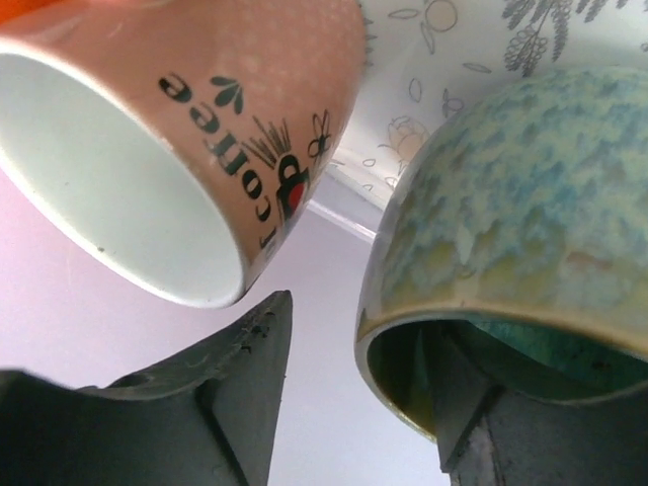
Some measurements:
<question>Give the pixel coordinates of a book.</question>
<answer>no book visible</answer>
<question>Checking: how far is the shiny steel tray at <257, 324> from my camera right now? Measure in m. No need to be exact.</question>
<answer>not in view</answer>
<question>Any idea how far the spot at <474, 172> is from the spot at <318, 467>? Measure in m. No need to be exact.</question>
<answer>0.20</answer>
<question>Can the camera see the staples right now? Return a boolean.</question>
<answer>false</answer>
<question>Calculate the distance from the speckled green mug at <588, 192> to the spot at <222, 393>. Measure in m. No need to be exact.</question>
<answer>0.07</answer>
